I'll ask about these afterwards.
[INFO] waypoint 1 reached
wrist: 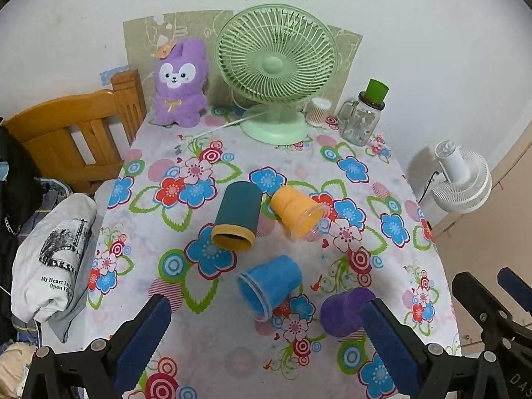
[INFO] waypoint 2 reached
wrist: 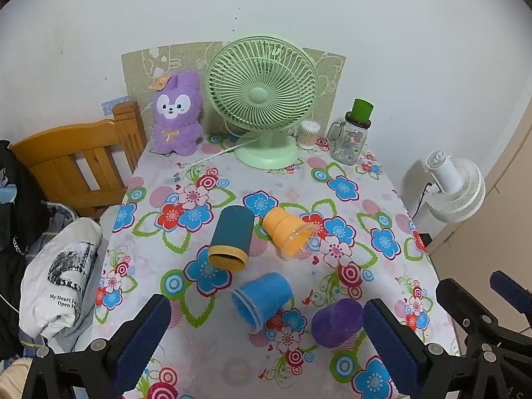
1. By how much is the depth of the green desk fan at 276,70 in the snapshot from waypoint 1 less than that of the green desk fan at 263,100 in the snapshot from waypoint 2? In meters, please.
0.055m.
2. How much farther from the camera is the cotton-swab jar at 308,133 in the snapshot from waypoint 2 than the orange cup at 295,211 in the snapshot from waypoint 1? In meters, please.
0.243m.
